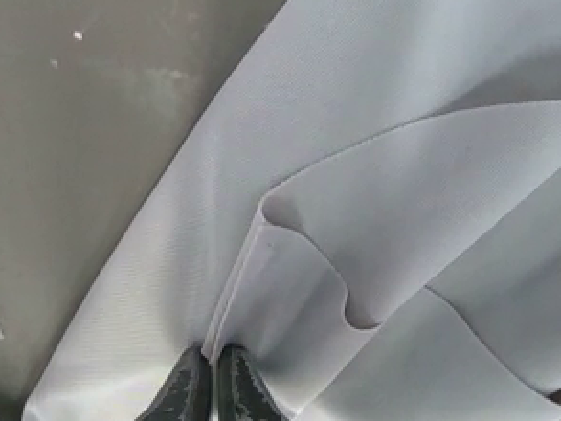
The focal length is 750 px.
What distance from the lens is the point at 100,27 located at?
112 mm

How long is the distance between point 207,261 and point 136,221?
1.4 centimetres

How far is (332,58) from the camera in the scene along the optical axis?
110 millimetres

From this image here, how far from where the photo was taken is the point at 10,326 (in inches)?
6.09

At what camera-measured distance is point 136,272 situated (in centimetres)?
13.7

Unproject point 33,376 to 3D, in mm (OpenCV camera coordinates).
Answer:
(-56, 37, 164)

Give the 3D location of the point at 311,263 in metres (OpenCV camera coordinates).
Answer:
(0.005, 0.009, 0.128)

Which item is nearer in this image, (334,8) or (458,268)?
(334,8)

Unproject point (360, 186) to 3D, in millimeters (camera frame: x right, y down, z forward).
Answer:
(12, -4, 119)

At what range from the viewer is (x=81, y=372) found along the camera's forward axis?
0.155 meters

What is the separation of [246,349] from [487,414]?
0.153 ft

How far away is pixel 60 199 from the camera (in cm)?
13.3

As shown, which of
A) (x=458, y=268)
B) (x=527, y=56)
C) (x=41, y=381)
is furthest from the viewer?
(x=41, y=381)

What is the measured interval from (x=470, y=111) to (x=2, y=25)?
0.071m

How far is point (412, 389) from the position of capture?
14.2 centimetres

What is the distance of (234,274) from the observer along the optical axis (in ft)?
0.433

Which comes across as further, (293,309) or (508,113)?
(293,309)

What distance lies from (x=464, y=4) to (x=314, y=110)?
0.084 ft

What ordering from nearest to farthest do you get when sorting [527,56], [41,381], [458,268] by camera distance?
[527,56], [458,268], [41,381]

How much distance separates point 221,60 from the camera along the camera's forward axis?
0.371 ft

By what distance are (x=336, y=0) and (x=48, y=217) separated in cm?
6.6

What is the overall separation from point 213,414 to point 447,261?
45 millimetres
